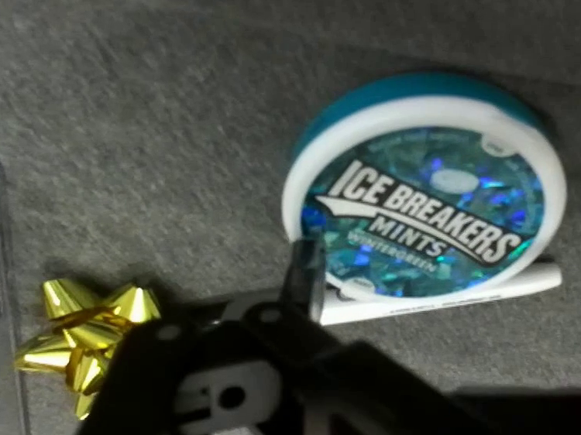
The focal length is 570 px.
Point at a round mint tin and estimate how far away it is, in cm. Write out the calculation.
Pixel: (421, 207)
Edge pixels: (286, 228), (551, 146)
Apparent size = √((551 - 286)² + (228 - 146)²) = 277 px
Real size ≈ 7.6 cm
Depth = focal length · real size / apparent size = 570 · 7.6 / 277 = 15.6 cm
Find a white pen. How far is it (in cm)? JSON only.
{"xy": [437, 301], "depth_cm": 18.8}
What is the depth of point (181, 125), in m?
0.16
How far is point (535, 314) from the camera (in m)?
0.22
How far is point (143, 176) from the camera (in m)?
0.17
